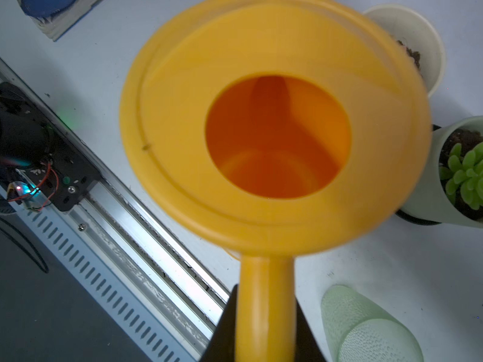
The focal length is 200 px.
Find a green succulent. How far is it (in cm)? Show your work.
Pixel: (477, 175)
Opposite edges: (473, 148), (477, 209)
Apparent size = sqrt((477 - 473)**2 + (209 - 148)**2) = 61 px
True size ~ 5.7 cm
Depth = focal length * true size / apparent size = 200 * 5.7 / 61 = 18.7 cm
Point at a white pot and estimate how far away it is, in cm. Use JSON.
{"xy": [429, 205], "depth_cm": 21.3}
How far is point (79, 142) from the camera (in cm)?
30.1
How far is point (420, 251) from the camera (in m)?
0.281
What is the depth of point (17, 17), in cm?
31.7
